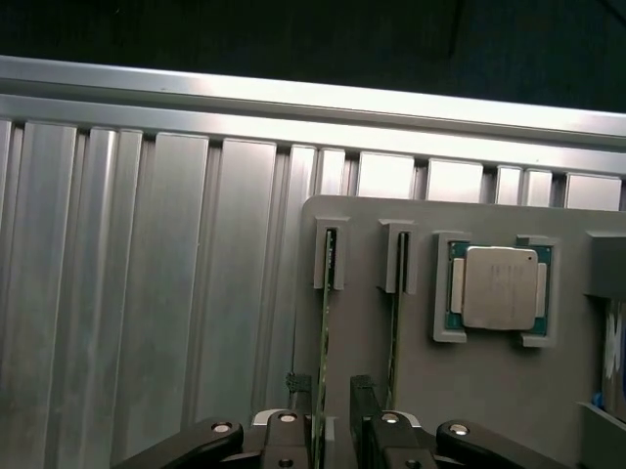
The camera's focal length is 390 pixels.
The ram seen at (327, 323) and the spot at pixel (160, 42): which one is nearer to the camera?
ram seen at (327, 323)
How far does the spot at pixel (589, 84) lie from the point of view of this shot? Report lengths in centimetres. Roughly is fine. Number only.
106
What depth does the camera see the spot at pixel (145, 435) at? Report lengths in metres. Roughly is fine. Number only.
0.22
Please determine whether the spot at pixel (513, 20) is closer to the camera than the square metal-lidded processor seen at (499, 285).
No.
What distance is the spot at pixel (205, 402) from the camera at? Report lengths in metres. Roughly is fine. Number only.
0.22
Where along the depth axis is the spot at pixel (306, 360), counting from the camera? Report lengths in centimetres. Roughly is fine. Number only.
21
